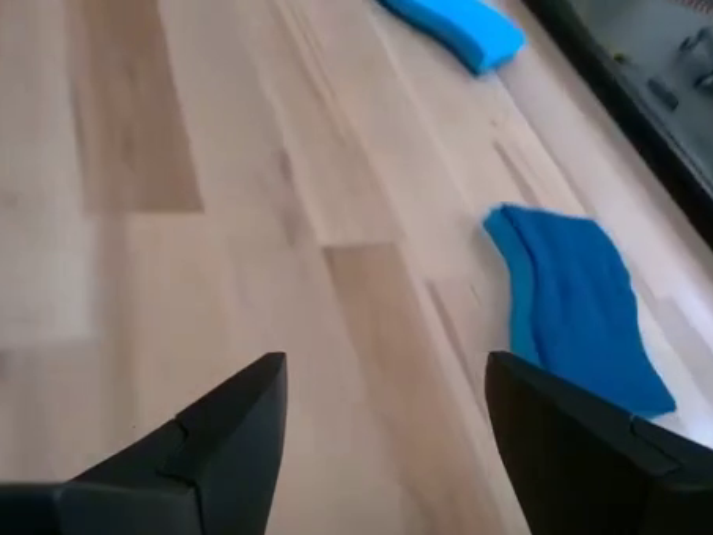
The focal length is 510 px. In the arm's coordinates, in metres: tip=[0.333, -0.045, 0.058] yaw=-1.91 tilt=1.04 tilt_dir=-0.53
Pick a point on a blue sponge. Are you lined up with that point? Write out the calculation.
Blue sponge: pixel (496, 33)
Going straight down, the gripper lands at: (311, 467)
Gap right in the image ≈ 0.111 m
Gap up in the image ≈ 0.298 m
Image right, in the arm's axes = (cos(yaw), sin(yaw)) = (cos(-1.91), sin(-1.91)) = (-0.333, -0.943)
Image up, in the arm's axes = (-sin(yaw), cos(yaw)) = (0.943, -0.333)
Move = gap right · image right + gap up · image up = 0.111 · (-0.333, -0.943) + 0.298 · (0.943, -0.333) = (0.244, -0.204) m
Target = tip + move = (0.333, -0.045) + (0.244, -0.204) = (0.577, -0.249) m
Length of the move = √(0.244² + (-0.204)²) = 0.318 m
Lined up (within 0.02 m)? 0.318 ≥ 0.02, so no
